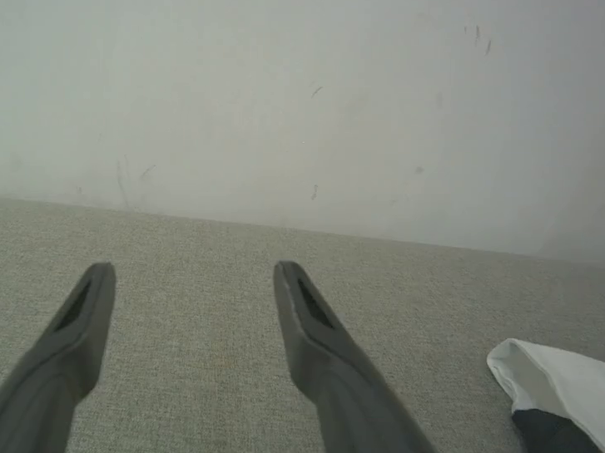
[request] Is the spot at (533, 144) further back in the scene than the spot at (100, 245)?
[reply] yes
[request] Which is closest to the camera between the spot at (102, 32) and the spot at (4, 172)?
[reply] spot at (102, 32)
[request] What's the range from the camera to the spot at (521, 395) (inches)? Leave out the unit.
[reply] 10.5
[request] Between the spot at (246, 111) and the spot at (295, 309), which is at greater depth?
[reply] spot at (246, 111)
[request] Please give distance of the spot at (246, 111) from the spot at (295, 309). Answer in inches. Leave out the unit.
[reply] 17.3
